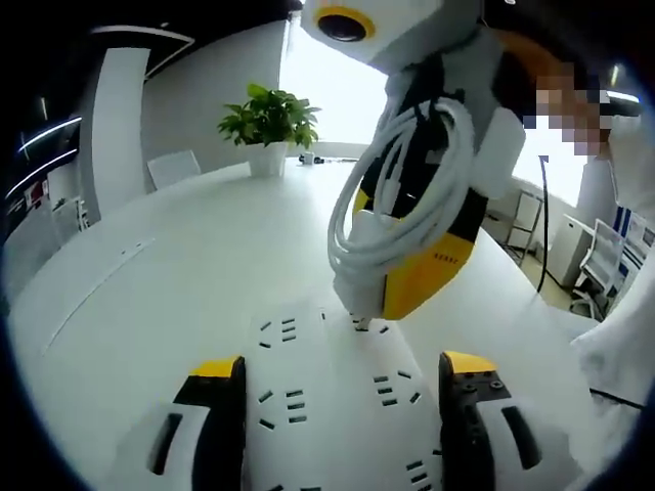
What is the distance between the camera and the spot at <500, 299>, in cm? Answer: The spot at <500, 299> is at a depth of 18.1 centimetres.
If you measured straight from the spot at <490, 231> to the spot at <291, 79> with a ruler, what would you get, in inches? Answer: Going straight from the spot at <490, 231> to the spot at <291, 79> covers 110.3 inches.
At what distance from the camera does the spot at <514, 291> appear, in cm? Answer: Looking through the camera, the spot at <514, 291> is about 19.1 centimetres away.
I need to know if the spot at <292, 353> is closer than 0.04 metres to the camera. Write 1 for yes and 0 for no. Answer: 0
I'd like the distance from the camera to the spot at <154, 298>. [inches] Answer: The spot at <154, 298> sits 6.3 inches from the camera.
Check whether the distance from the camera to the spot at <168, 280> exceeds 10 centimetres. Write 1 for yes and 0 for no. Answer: 1
